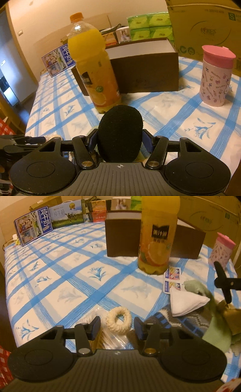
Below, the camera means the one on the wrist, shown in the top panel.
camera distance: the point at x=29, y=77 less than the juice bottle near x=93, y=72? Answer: no
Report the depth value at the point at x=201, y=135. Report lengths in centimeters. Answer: Approximately 17.7 cm.
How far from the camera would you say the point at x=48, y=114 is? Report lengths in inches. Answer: Looks like 15.8 in.
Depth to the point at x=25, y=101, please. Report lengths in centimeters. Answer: Roughly 223.4 cm.
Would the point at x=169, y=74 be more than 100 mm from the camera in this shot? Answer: yes
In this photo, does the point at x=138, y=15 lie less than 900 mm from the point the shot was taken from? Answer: yes
